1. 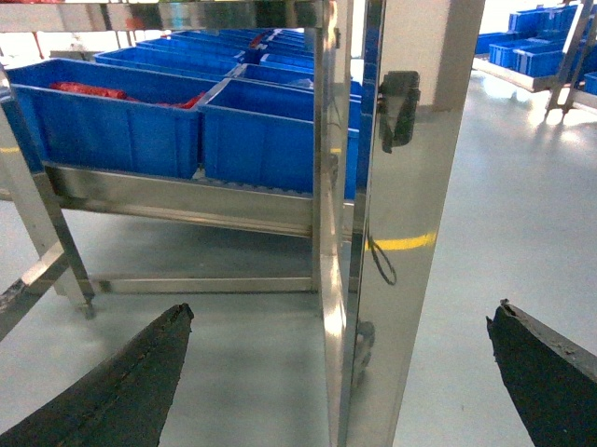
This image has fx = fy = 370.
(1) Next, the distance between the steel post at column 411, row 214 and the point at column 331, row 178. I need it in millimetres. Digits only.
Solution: 566
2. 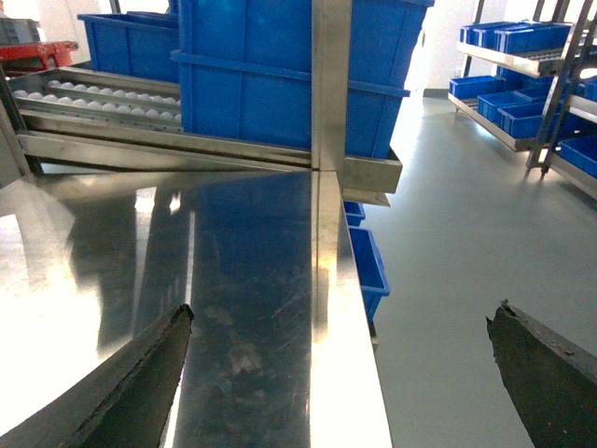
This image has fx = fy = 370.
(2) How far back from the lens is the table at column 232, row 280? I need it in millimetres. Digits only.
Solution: 452
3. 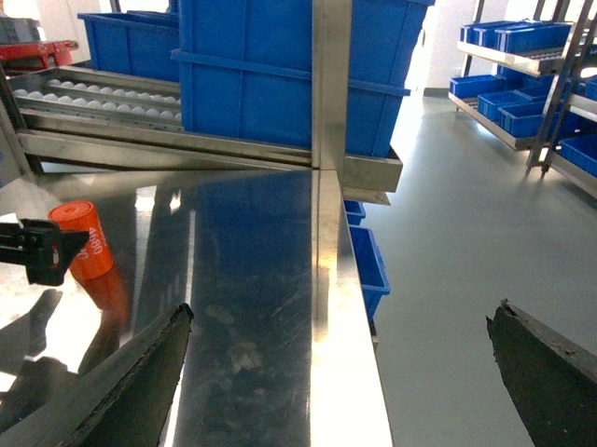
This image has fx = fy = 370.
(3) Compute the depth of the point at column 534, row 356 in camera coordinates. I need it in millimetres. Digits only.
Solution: 81
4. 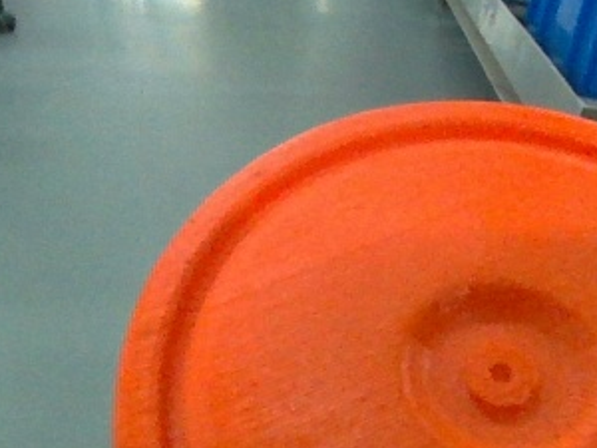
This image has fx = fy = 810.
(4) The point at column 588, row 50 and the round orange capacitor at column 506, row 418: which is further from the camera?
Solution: point at column 588, row 50
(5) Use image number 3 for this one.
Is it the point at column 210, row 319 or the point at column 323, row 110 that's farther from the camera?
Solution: point at column 323, row 110
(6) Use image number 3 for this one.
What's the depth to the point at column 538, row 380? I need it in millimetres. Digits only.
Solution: 80
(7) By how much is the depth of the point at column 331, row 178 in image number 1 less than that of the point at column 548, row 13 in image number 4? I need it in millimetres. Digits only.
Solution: 280
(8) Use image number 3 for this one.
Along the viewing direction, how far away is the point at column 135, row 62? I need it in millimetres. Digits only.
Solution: 1170
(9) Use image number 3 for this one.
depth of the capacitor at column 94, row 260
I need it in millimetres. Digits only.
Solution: 440
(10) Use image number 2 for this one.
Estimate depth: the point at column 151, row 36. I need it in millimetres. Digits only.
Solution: 1129
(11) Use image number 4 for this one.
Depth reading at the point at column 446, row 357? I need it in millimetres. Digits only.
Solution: 65
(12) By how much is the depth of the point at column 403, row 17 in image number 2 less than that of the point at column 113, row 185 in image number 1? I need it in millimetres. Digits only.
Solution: 165
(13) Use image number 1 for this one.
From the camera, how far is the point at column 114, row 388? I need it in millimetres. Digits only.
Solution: 72
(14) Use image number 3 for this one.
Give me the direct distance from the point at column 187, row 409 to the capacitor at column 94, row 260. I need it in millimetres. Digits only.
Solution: 233
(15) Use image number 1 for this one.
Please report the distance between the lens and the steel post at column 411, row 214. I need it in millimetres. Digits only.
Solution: 184
